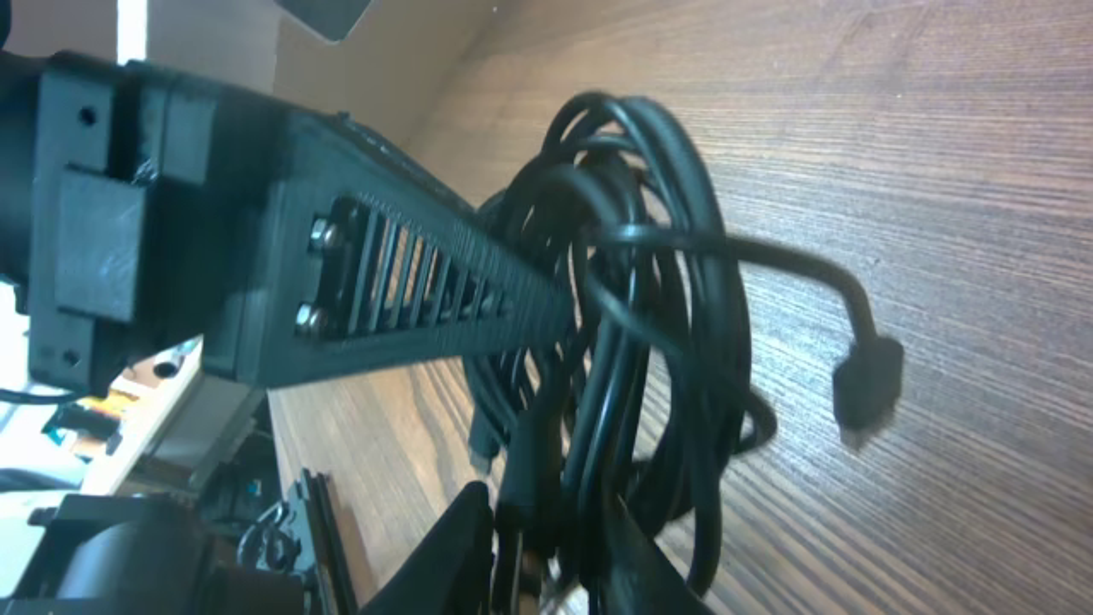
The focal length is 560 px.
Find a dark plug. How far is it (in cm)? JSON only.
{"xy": [866, 378], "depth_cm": 20.4}
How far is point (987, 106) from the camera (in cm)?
22.0
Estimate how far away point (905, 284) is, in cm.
21.0
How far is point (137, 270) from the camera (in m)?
0.10
